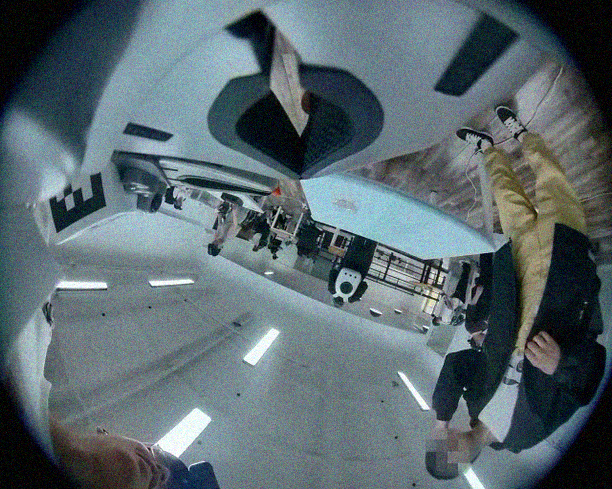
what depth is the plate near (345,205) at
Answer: about 0.8m
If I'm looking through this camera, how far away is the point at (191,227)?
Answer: about 3.9m
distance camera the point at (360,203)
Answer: about 0.7m
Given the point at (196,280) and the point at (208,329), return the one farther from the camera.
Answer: the point at (196,280)
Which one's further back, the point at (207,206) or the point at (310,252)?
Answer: the point at (207,206)
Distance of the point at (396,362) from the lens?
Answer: about 2.9m
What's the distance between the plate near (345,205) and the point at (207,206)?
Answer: about 5.0m
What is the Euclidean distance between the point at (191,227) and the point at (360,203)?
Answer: about 5.0m
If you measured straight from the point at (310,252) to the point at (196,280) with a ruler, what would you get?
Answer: about 4.0m
